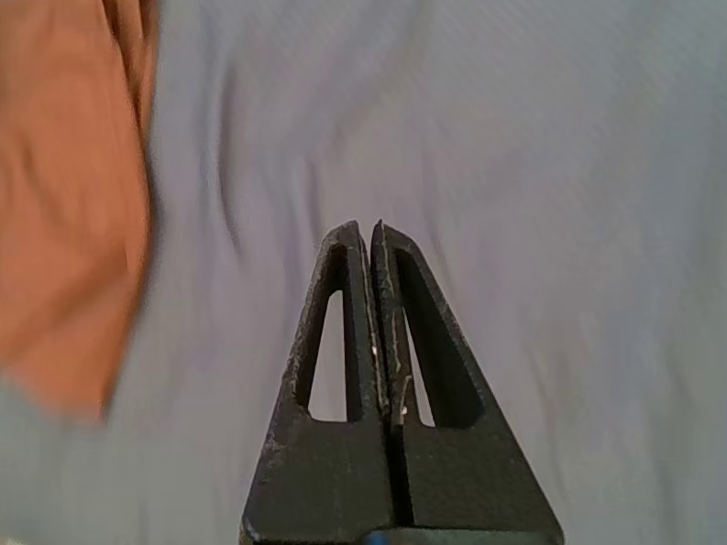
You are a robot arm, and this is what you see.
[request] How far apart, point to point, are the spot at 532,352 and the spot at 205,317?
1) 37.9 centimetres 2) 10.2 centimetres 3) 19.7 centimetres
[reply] 3
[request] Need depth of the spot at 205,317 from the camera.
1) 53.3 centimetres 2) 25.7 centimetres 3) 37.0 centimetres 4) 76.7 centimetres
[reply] 3
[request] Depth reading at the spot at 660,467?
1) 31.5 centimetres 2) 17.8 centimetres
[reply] 1
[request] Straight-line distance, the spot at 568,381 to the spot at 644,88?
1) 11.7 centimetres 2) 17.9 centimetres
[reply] 2
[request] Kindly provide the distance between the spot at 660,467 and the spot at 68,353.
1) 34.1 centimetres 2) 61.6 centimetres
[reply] 1
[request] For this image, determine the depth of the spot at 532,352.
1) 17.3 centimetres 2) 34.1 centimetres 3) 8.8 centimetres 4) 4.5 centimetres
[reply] 2
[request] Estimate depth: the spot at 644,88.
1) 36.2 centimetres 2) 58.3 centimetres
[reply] 1
